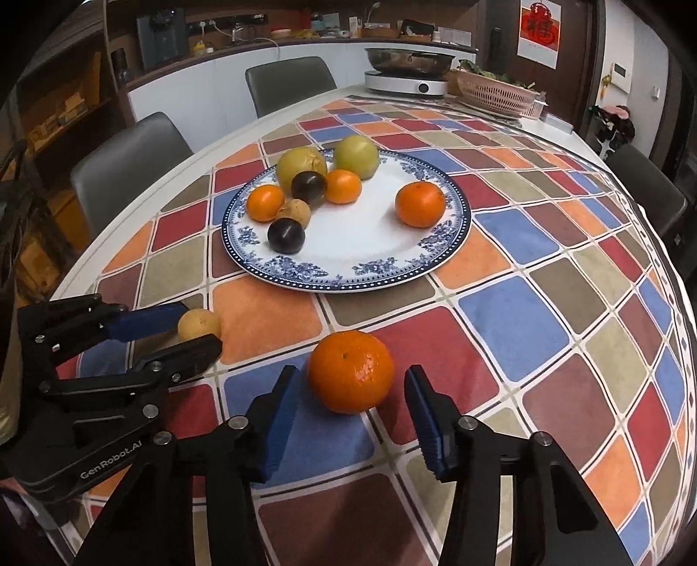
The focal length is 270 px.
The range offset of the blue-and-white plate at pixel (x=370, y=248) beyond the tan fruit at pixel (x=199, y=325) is 6 cm.
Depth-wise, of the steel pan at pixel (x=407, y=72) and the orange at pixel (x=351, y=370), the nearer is the orange.
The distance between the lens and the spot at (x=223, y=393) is 13 cm.
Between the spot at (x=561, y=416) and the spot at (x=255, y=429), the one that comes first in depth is the spot at (x=255, y=429).
